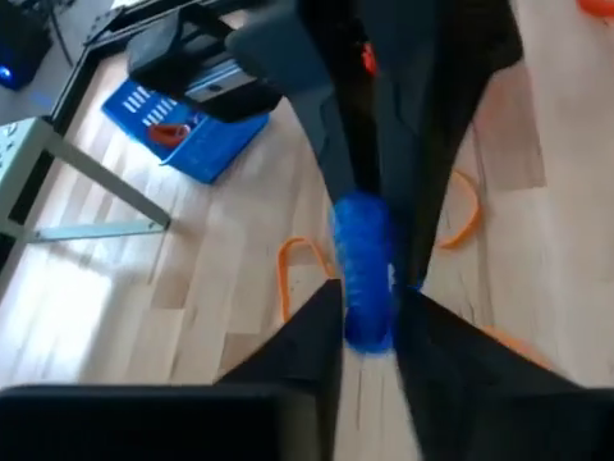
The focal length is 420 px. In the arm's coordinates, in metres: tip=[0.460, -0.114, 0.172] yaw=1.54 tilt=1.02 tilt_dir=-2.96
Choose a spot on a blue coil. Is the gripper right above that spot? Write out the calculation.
Blue coil: pixel (360, 210)
Spot straight below the gripper: (366, 306)
Gap right in the picture ≈ 0.005 m
Gap up in the picture ≈ 0.016 m
Picture right, in the arm's axes = (cos(yaw), sin(yaw)) = (cos(1.54), sin(1.54)) = (0.031, 1.000)
Picture up, in the arm's axes = (-sin(yaw), cos(yaw)) = (-1.000, 0.031)
Move = gap right × picture right + gap up × picture up = 0.005 × (0.031, 1.000) + 0.016 × (-1.000, 0.031) = (-0.016, 0.005) m
New position = tip + move = (0.460, -0.114) + (-0.016, 0.005) = (0.444, -0.109) m
Distance to move = √((-0.016)² + 0.005²) = 0.017 m
Lined up (within 0.02 m)? 0.017 < 0.02, so yes
